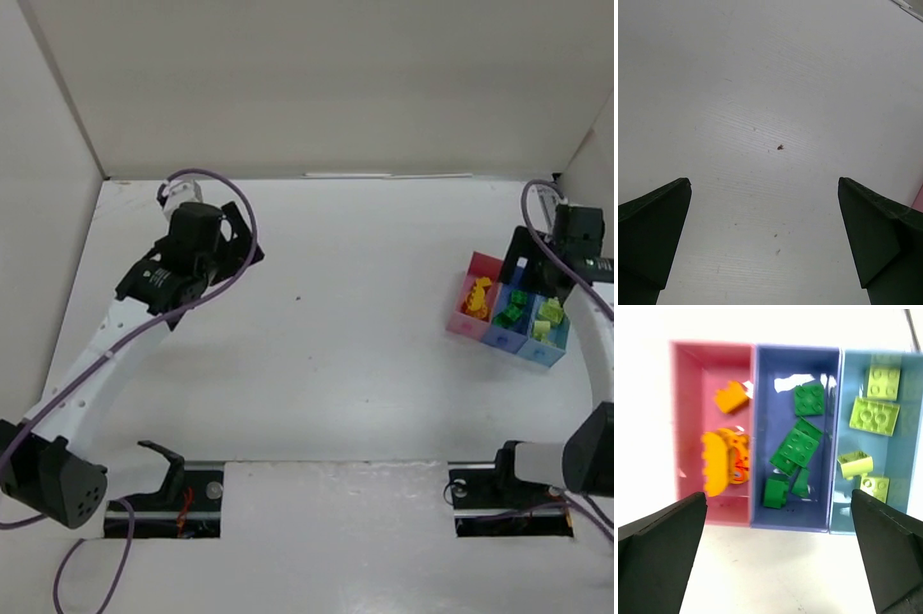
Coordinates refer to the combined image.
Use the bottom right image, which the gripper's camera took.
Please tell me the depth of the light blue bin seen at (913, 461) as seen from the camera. Roughly 8.6 inches
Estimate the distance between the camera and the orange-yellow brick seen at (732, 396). Roughly 10.3 inches
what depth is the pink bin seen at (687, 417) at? Roughly 10.1 inches
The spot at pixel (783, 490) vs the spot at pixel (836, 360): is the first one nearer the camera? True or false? False
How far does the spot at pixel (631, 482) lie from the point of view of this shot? Roughly 12.9 inches
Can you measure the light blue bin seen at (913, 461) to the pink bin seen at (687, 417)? Roughly 8.6 inches
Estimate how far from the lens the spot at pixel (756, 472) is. Roughly 9.8 inches
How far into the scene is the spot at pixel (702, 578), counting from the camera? Roughly 13.4 inches
